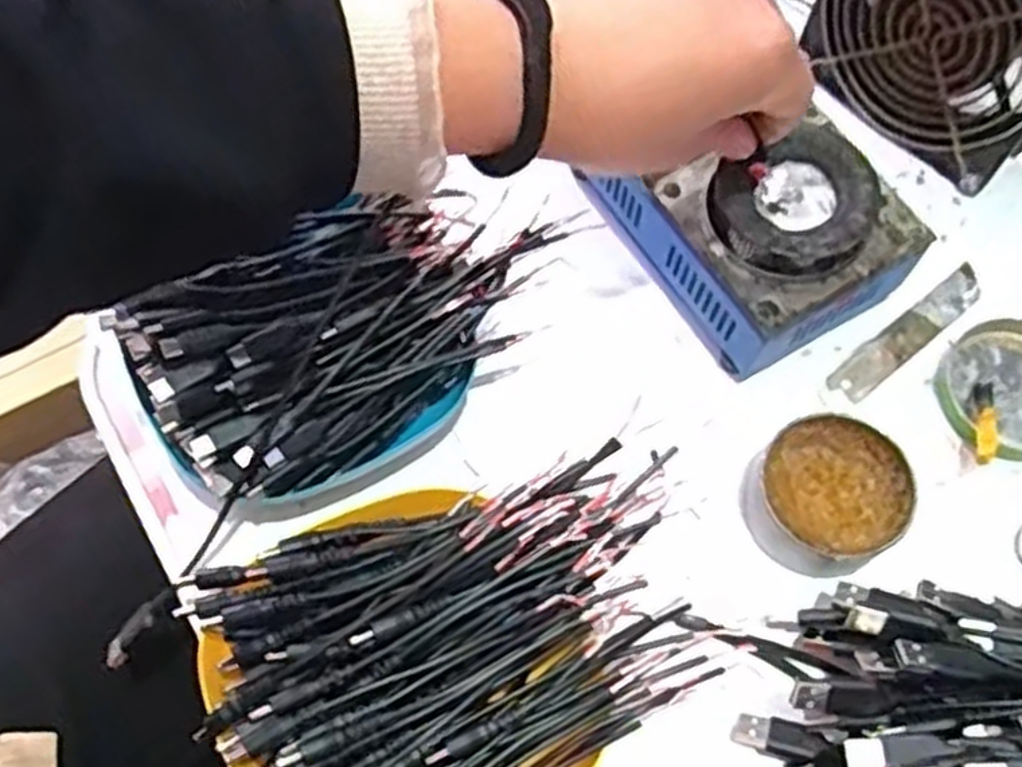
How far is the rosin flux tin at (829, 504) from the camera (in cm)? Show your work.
Opposite edges: (741, 494), (917, 494)
Physical size ≈ 7.4 cm
Apparent size = 917 - 741 = 176 px
Focal length ≈ 960 px
Distance from the camera = focal length × physical size / apparent size = 960 × 7.4 / 176 = 40.4 cm
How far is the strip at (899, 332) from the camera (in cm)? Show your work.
Opposite edges: (831, 392), (975, 274)
Physical size ≈ 8.7 cm
Apparent size = √((975 - 831)² + (392 - 274)²) = 186 px
Distance from the camera = focal length × physical size / apparent size = 960 × 8.7 / 186 = 44.9 cm
